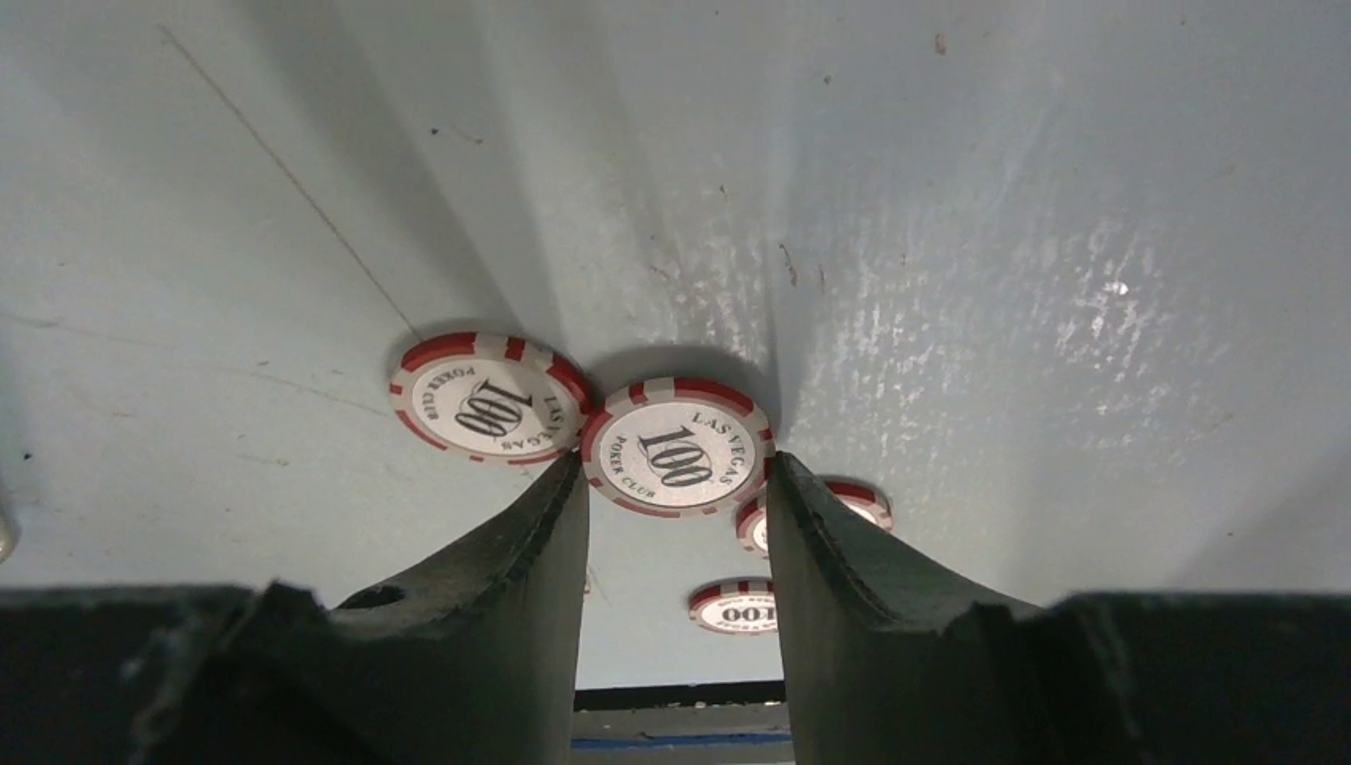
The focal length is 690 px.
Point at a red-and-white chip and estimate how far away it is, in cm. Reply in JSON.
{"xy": [489, 397], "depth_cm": 13.4}
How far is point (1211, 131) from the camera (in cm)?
9.2
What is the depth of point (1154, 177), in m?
0.098
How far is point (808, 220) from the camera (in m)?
0.104
